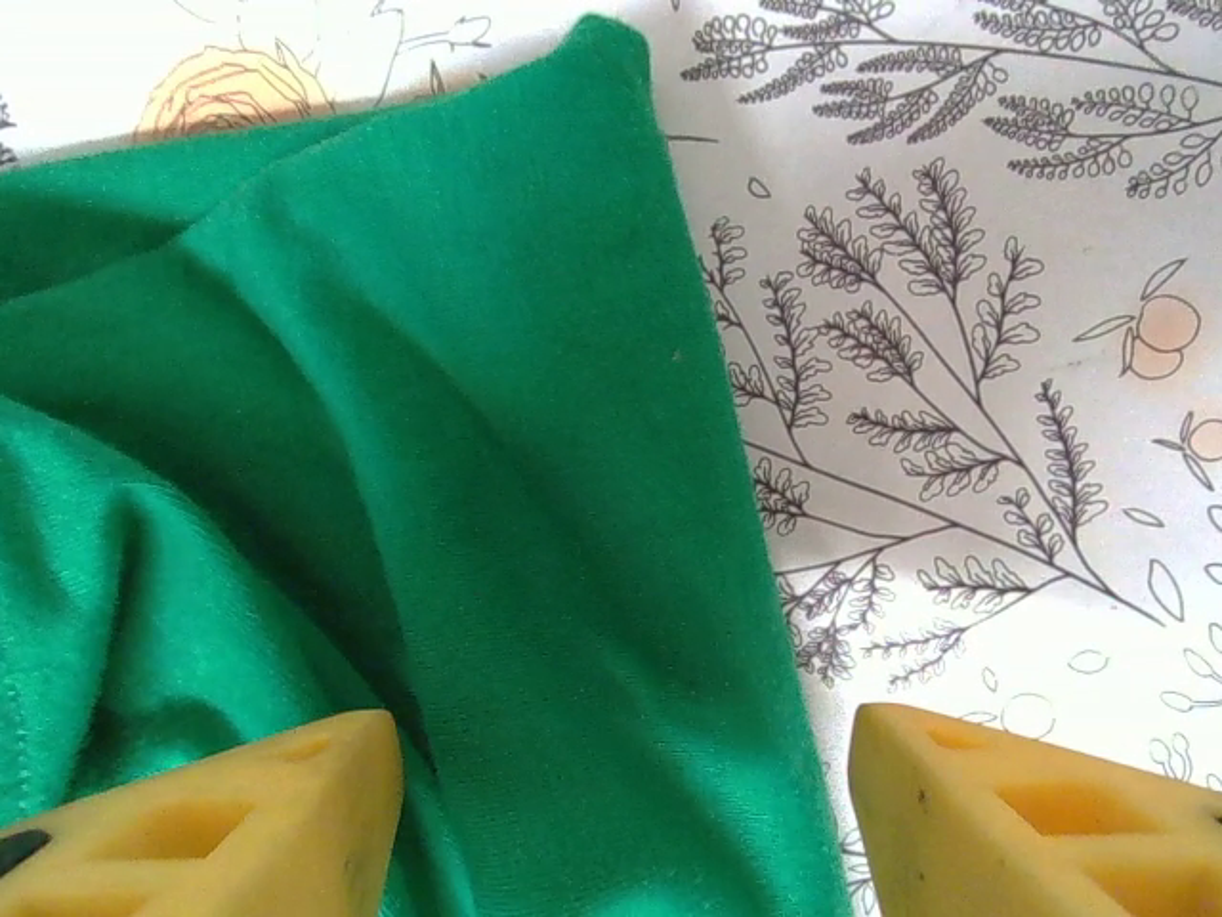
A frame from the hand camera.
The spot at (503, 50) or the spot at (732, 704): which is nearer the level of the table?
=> It's the spot at (503, 50).
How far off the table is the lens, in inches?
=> The camera is at 5 inches.
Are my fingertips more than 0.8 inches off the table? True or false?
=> True.
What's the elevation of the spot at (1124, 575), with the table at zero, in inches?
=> Its height is 0 inches.
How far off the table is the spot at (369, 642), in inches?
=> It's 1 inch up.
